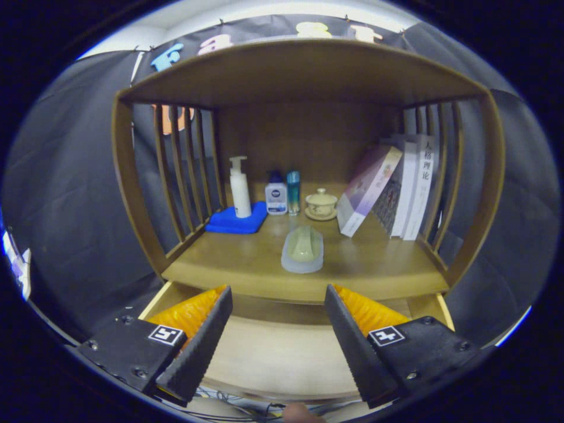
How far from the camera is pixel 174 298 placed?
0.29 metres

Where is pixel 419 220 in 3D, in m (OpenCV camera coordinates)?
(0.313, 0.021, 0.345)

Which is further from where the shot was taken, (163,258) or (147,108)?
(147,108)

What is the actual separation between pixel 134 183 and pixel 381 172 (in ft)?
1.49

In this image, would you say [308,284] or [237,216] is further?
[237,216]

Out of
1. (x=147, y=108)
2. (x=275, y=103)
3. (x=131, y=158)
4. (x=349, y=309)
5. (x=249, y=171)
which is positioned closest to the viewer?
(x=349, y=309)

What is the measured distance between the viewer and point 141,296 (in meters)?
0.84

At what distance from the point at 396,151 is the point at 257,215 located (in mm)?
385

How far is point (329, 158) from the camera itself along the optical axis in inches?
19.28

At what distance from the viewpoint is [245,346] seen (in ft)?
0.85

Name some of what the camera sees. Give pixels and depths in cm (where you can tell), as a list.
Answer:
- lidded cup (322, 204): 46.1 cm
- top shelf (304, 70)
- pale green bar (302, 249): 30.9 cm
- white pump bottle (239, 188): 48.0 cm
- small white bottle (275, 197): 51.9 cm
- blue cloth (235, 222): 45.6 cm

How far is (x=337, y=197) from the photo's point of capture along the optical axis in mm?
540

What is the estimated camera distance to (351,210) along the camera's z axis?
403mm

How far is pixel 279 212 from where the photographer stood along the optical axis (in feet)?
1.77

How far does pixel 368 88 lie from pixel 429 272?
41.4cm

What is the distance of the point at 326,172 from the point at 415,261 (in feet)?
1.16

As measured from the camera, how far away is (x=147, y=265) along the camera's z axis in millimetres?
947

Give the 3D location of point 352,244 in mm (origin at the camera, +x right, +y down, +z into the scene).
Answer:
(153, 80, 382)
